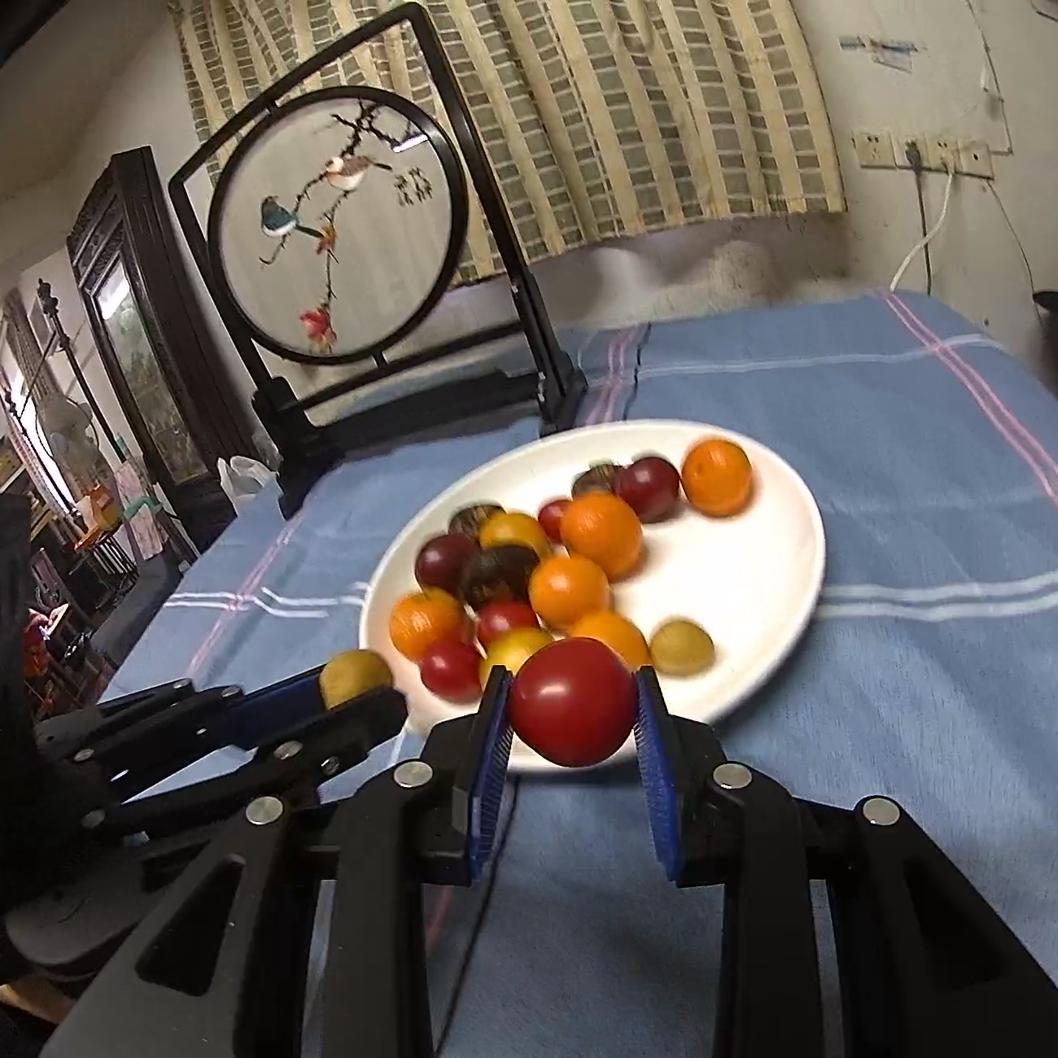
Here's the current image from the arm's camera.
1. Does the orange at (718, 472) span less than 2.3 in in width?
Yes.
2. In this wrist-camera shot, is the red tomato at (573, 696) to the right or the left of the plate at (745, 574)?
Left.
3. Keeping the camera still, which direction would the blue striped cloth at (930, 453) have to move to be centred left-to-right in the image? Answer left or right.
Left.
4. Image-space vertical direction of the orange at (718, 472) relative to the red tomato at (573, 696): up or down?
Up.
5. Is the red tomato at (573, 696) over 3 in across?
No.
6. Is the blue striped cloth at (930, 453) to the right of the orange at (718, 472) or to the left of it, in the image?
Right.
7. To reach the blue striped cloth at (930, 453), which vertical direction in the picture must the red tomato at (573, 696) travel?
Up.
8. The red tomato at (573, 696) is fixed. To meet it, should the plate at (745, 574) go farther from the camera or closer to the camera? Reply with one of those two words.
Closer.
